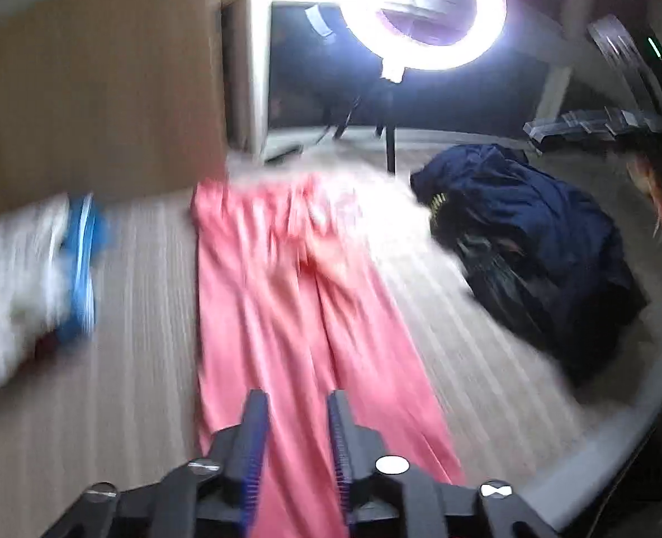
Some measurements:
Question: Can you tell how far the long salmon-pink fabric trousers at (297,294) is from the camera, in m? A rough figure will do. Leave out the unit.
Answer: 0.40

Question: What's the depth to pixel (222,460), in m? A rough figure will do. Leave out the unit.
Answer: 0.07

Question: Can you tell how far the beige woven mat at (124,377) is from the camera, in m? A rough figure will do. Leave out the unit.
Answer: 0.30

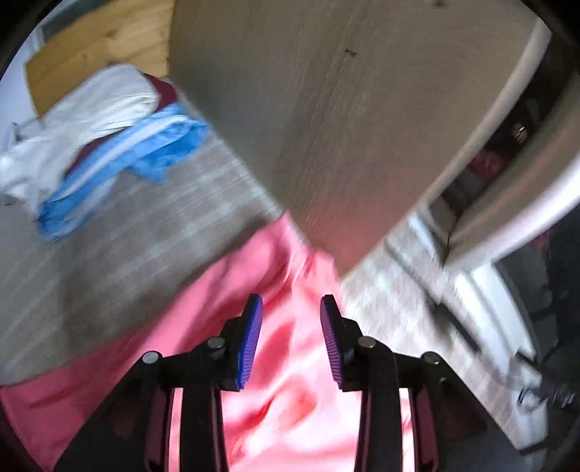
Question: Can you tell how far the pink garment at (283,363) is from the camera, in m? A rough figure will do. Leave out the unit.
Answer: 0.13

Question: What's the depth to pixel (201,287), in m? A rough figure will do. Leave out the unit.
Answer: 0.15

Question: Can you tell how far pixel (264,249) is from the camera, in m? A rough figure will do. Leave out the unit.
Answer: 0.16

